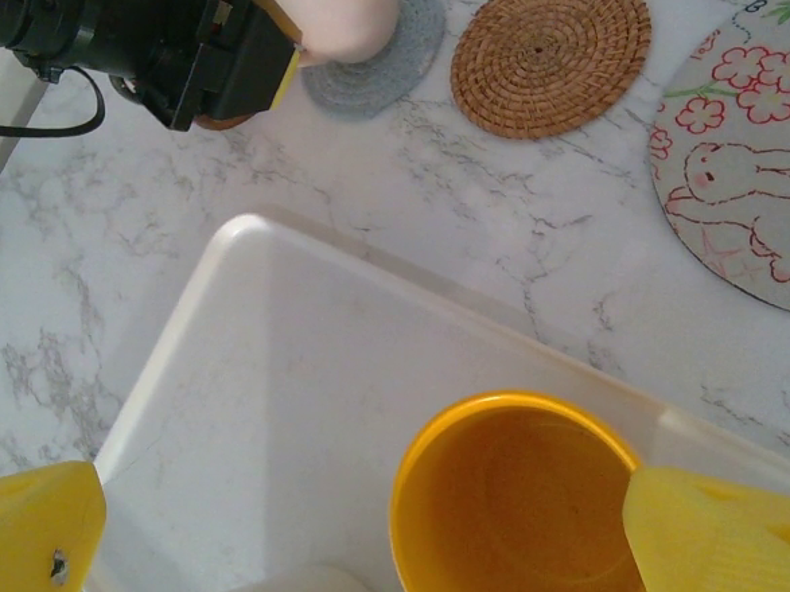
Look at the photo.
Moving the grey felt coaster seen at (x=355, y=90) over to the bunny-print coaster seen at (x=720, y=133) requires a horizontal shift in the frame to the right.
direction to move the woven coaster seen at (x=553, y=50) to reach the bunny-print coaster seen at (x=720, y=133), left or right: right
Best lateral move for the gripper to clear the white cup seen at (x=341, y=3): right.
